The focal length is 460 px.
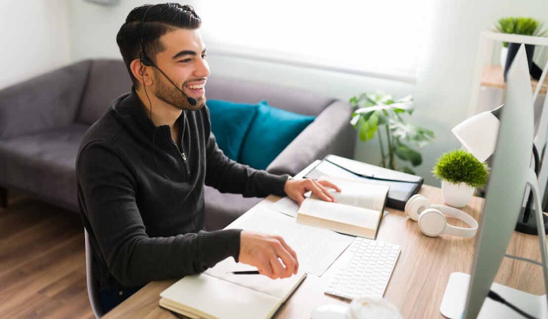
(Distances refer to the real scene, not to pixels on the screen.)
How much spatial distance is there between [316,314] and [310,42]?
203cm

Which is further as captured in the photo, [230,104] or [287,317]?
[230,104]

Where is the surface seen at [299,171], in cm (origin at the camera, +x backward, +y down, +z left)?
(-193, 5, -11)

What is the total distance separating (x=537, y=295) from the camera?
1.02m

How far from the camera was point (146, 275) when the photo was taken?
1004 millimetres

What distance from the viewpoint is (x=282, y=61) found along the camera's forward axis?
2738mm

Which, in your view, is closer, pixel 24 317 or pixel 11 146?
pixel 24 317

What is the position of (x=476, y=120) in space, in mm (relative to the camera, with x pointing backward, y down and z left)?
(-1193, -101, -531)

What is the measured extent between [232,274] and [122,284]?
1.10 ft

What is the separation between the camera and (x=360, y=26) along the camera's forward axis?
8.19ft

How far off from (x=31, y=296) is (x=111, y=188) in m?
1.30

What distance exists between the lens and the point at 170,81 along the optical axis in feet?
4.18

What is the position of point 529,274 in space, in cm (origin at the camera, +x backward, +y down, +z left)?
(-111, 28, -62)

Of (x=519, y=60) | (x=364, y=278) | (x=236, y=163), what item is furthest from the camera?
(x=236, y=163)

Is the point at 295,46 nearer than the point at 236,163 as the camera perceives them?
No

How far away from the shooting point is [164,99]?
4.22 feet

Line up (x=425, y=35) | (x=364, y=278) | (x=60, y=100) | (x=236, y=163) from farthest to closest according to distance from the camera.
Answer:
(x=60, y=100), (x=425, y=35), (x=236, y=163), (x=364, y=278)

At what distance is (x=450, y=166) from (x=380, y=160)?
1233 millimetres

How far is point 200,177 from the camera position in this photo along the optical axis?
4.73 ft

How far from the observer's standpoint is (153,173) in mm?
1226

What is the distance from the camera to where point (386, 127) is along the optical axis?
7.98ft

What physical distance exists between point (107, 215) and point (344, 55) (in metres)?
1.88

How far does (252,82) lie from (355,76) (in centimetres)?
63
